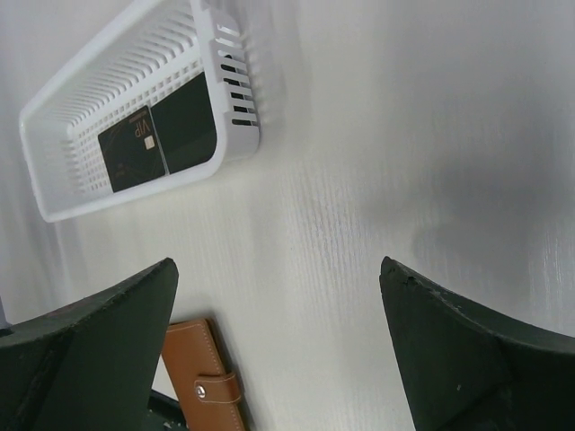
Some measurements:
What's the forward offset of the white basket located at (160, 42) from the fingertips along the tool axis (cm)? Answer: 15.4
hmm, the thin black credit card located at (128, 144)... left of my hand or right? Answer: left
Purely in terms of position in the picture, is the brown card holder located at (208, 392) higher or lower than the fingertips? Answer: lower
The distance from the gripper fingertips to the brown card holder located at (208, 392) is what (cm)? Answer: 16.5
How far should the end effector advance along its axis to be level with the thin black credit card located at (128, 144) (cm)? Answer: 15.0
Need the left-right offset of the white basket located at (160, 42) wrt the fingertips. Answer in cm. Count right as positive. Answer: -7.9
